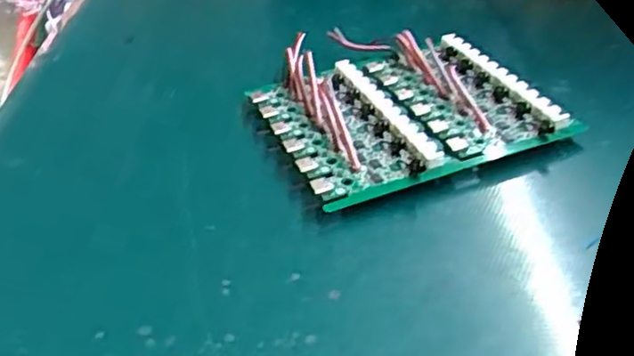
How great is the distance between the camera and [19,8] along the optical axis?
132.9cm

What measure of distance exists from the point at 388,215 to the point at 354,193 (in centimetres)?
1.6

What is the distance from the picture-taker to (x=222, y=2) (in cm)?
49.7

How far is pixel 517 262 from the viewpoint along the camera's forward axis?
0.242 metres

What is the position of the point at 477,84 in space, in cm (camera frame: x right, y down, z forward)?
(7.7, -4.5, 32.5)

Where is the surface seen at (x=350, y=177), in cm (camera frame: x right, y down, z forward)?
(1.4, 0.0, 27.8)

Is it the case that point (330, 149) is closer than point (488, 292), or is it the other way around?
point (488, 292)

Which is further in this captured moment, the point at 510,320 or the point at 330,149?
the point at 330,149

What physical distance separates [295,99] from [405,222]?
95mm

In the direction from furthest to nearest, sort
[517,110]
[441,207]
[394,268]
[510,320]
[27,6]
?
[27,6]
[517,110]
[441,207]
[394,268]
[510,320]

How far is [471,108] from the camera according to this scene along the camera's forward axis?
0.312m

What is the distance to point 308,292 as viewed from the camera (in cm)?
24.2

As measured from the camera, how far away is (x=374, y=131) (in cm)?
30.1

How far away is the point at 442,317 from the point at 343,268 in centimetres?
4.1

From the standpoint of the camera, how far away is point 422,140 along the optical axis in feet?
0.946

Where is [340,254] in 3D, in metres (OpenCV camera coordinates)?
(0.009, 0.029, 0.257)

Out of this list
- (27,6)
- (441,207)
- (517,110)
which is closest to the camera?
(441,207)

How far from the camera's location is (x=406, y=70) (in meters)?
0.343

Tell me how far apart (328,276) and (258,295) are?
0.026 meters

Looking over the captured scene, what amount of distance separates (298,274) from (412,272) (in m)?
0.041

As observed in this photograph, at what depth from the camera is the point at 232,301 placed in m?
0.241

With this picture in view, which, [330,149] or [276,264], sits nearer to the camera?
[276,264]

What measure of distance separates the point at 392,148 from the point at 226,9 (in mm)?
247
